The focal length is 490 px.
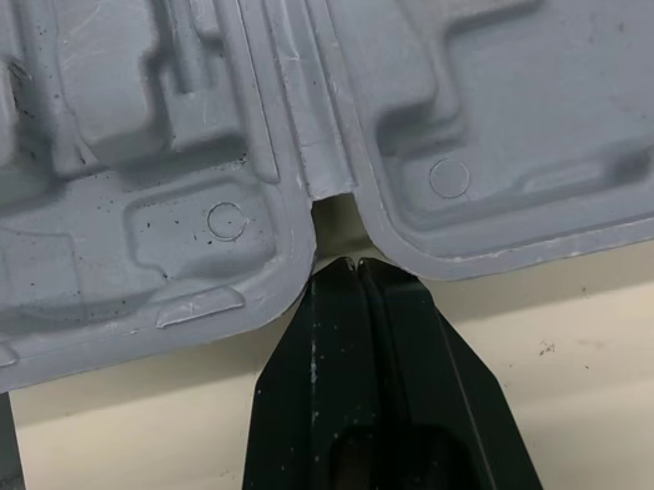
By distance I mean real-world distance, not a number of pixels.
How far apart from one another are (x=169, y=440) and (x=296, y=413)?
0.193 feet

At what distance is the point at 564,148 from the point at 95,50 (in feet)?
0.32

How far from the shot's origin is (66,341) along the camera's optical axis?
0.09 metres

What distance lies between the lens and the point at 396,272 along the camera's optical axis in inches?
3.46

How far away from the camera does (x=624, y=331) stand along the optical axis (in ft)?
0.34

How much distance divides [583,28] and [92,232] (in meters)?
0.11

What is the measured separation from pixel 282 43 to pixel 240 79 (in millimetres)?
10

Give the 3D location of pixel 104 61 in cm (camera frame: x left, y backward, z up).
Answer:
(4.4, -9.4, 3.6)

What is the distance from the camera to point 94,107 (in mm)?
93

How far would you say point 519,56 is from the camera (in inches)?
4.02

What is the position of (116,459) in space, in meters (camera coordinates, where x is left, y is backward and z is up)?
(0.046, -0.107, -0.047)

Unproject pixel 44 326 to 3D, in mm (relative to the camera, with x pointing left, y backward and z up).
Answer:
(55, -94, -16)

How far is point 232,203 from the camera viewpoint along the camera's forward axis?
100 millimetres

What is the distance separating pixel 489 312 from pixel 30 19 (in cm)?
12.0

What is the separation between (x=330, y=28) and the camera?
0.09 m

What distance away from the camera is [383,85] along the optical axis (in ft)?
0.29

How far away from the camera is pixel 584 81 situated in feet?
0.33

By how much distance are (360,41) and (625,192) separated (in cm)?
5.5
